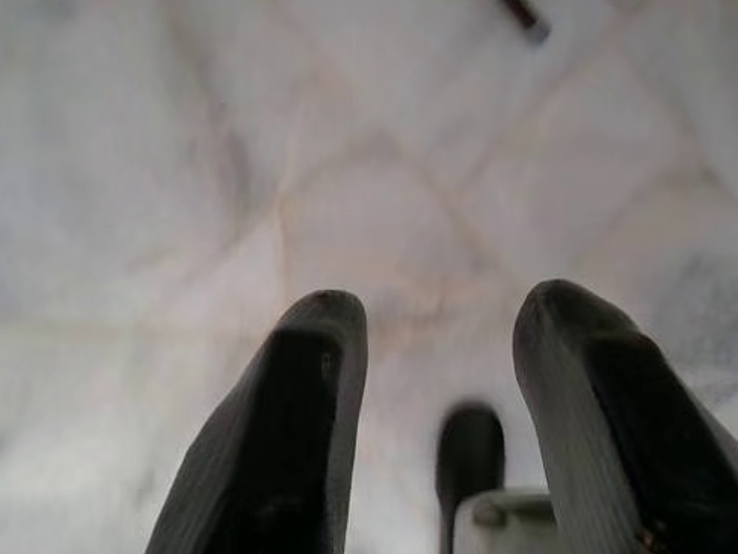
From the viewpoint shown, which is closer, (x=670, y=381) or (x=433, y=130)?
(x=670, y=381)

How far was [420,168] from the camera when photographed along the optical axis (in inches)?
26.40

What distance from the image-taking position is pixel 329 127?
675 millimetres

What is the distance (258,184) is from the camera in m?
0.672

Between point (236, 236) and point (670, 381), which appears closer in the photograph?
point (670, 381)

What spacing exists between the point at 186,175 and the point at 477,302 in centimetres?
34.5

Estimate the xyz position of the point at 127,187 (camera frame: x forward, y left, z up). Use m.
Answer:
(0.676, 0.261, 0.097)

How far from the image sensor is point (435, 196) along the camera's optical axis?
66.8cm

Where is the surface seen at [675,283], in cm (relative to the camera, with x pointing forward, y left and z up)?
(65.4, -33.7, -0.7)

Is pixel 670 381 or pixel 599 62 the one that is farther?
pixel 599 62

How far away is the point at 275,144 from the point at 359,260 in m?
0.158

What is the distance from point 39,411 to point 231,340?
216 millimetres

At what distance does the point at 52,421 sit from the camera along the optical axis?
26.13 inches

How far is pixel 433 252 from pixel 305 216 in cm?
14.5

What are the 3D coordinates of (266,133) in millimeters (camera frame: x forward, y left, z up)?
(676, 112, 158)

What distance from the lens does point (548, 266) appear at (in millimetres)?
660

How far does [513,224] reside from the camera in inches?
26.16

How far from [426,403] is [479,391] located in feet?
0.191

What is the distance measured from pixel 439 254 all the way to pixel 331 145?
0.553 ft

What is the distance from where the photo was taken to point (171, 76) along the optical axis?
0.687 meters

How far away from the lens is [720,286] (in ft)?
2.140
